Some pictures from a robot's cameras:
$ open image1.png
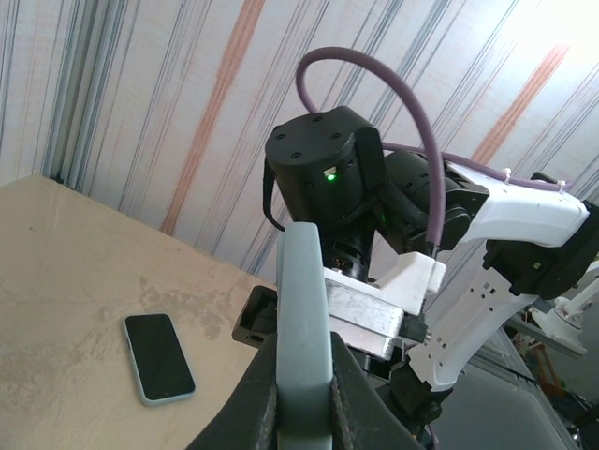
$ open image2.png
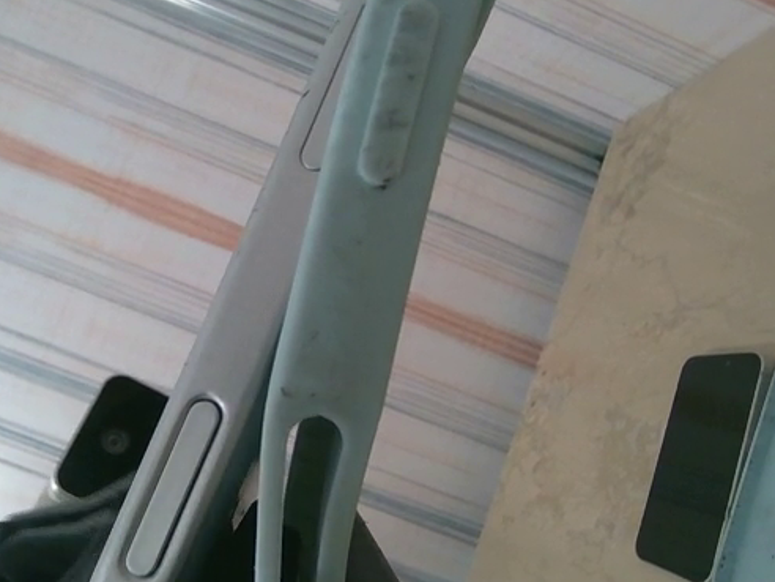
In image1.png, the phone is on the left.
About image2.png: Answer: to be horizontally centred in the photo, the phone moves left.
